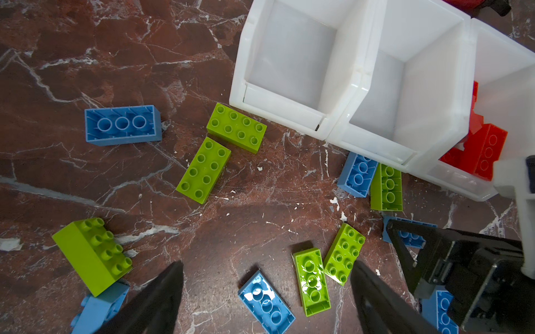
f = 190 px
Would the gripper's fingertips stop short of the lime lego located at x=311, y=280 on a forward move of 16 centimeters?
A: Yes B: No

B

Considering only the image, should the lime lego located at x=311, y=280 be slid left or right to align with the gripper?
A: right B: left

B

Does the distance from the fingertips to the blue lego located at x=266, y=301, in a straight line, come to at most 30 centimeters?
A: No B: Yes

B

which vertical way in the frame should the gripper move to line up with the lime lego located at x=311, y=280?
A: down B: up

A

